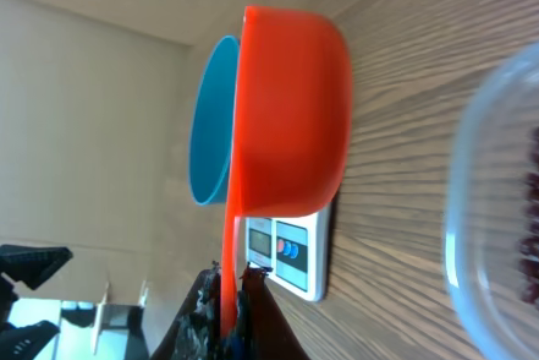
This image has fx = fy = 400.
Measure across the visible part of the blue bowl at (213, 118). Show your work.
True size ≈ 16.6 cm
Edges: (206, 204), (218, 43)
Apparent size = sqrt((218 - 206)^2 + (204 - 43)^2) = 161 px
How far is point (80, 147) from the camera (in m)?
1.069
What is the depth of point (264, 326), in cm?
6.5
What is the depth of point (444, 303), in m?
0.233
